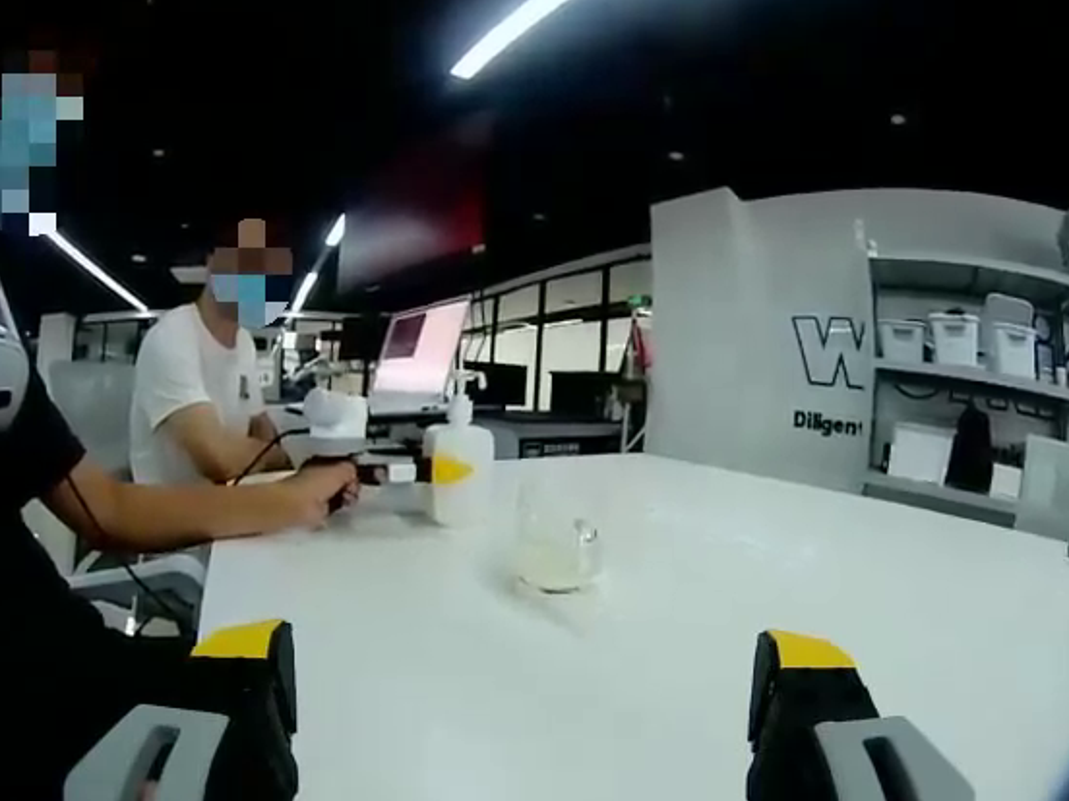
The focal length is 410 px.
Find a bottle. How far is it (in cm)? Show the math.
Position in the image: (461, 447)
Edges: (430, 448), (492, 448)
Size in the image = 492 − 430 = 62 px
Actual size ≈ 7.5 cm
Depth = focal length × actual size / size in the image = 410 × 7.5 / 62 = 49.6 cm
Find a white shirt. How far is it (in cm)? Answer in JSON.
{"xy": [186, 370], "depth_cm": 58.2}
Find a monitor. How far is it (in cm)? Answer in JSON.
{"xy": [423, 337], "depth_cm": 88.9}
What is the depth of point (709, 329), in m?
2.54
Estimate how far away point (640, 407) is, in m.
2.90
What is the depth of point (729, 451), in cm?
251.4
